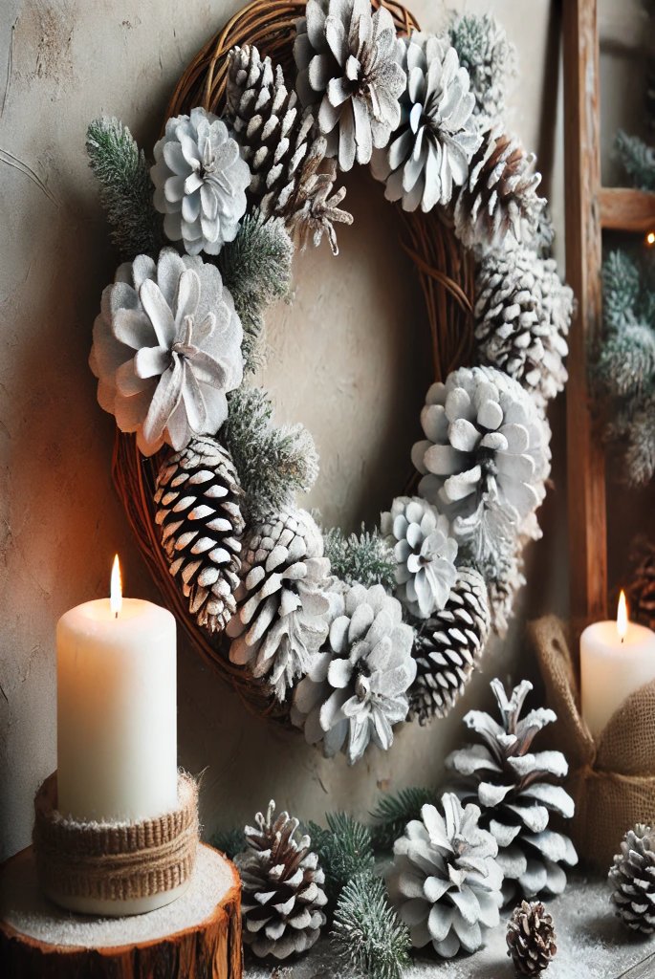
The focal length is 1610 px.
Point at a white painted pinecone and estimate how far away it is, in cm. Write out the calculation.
Location: (518, 793)
Edge pixels: (492, 682), (541, 891)
Size in pixels = √((541 - 492)² + (891 - 682)²) = 215 px
Actual size ≈ 14.4 cm
Distance = focal length · actual size / size in pixels = 1610 · 14.4 / 215 = 107.8 cm
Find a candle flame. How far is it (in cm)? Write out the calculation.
Location: (116, 588)
Edge pixels: (117, 554), (117, 618)
Size in pixels = 618 - 554 = 64 px
Actual size ≈ 3.5 cm
Distance = focal length · actual size / size in pixels = 1610 · 3.5 / 64 = 88.0 cm
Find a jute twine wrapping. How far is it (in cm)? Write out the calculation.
Location: (115, 849)
Edge pixels: (36, 853), (197, 845)
Size in pixels = √((197 - 36)² + (853 - 845)²) = 161 px
Actual size ≈ 8.7 cm
Distance = focal length · actual size / size in pixels = 1610 · 8.7 / 161 = 87.0 cm
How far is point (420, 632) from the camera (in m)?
1.068
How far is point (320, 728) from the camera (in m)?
1.016
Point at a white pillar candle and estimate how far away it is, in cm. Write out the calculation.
Location: (116, 709)
Edge pixels: (114, 821), (116, 595)
Size in pixels = √((116 - 114)² + (821 - 595)²) = 226 px
Actual size ≈ 12.4 cm
Distance = focal length · actual size / size in pixels = 1610 · 12.4 / 226 = 88.3 cm
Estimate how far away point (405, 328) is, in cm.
113.4
